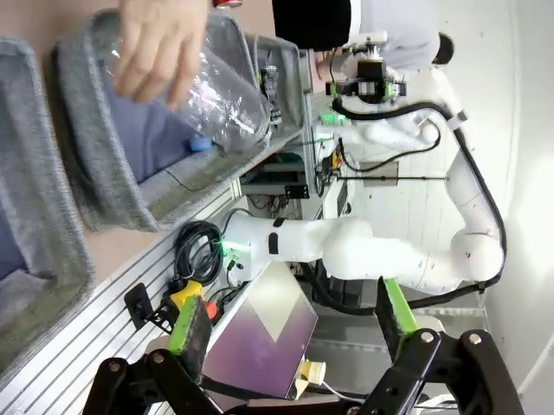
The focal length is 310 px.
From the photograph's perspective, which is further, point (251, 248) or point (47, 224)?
point (251, 248)

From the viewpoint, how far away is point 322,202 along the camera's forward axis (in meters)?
1.845

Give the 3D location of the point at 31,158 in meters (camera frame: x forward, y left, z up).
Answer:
(0.193, 0.195, 0.043)

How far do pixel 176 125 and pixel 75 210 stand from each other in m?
0.257

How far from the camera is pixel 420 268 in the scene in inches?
25.12

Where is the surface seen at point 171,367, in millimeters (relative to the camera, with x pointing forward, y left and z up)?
(88, 33, -50)

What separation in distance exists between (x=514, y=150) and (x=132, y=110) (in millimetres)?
3523

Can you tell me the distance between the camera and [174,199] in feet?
1.223

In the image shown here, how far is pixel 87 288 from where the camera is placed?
22.7cm

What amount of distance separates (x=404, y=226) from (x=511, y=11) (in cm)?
271.7

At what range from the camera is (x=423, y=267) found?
0.634 m

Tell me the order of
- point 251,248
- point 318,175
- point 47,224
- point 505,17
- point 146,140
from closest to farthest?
point 47,224, point 146,140, point 251,248, point 318,175, point 505,17

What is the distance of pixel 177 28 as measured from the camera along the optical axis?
22.7 centimetres

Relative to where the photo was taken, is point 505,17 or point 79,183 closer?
point 79,183

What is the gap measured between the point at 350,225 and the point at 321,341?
2.744 metres

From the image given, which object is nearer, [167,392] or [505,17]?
[167,392]

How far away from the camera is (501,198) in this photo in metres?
2.854

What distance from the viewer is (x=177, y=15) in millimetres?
219

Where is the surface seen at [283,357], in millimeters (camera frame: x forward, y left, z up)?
(935, -21, -465)

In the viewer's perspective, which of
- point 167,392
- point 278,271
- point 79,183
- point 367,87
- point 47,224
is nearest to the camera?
point 167,392

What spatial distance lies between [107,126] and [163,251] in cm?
44.2

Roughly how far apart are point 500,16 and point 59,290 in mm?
3694

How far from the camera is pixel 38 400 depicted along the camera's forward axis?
0.312 meters
